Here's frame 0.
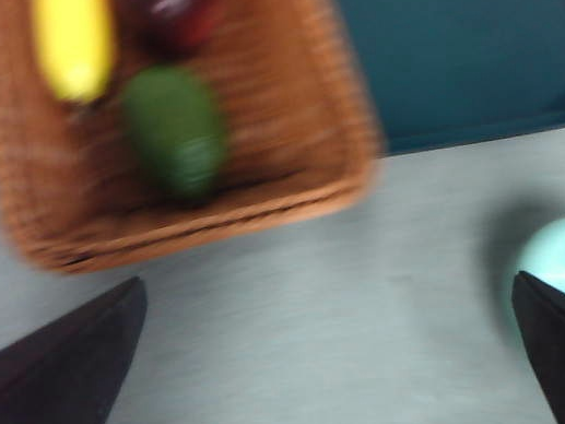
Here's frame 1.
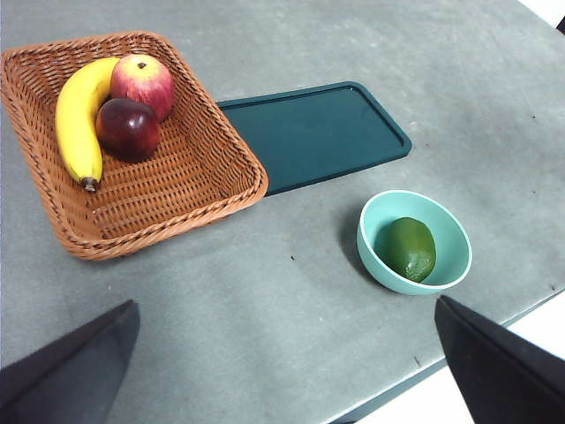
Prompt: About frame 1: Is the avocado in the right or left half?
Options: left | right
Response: right

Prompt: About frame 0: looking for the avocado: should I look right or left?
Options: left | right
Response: left

